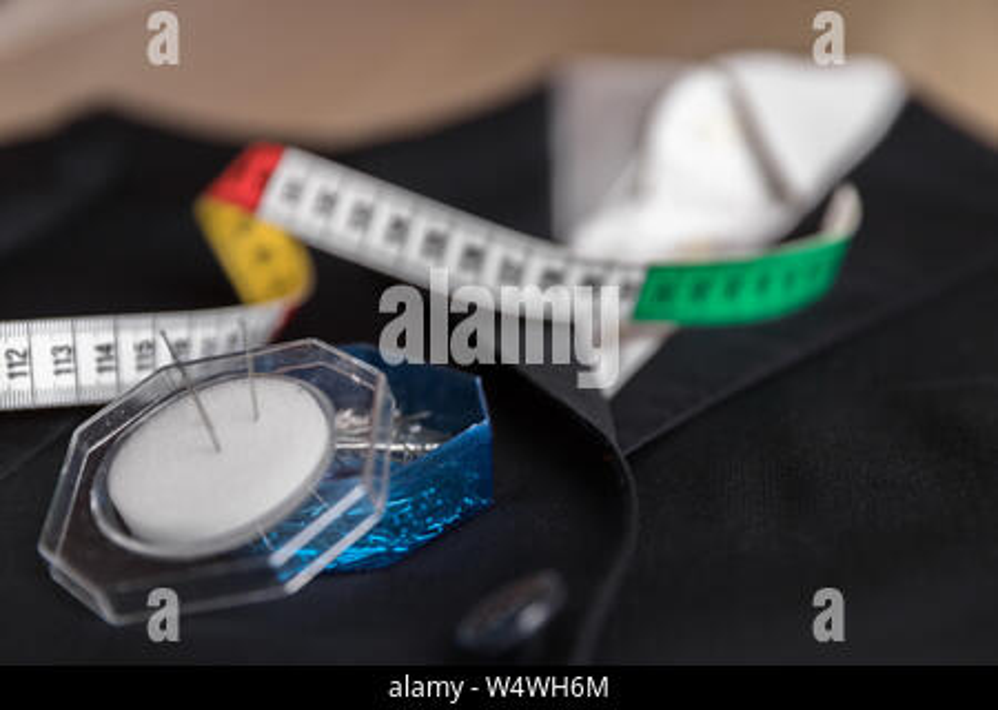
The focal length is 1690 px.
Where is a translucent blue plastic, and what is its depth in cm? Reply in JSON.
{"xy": [433, 471], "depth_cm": 36.5}
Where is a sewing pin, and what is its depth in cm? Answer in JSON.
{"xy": [191, 391], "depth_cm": 36.8}
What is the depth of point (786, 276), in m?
0.458
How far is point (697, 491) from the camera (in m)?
0.385
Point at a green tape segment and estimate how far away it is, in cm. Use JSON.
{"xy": [741, 285], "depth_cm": 45.5}
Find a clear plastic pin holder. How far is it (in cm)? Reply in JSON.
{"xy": [322, 522], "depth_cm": 34.4}
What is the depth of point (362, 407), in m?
0.369
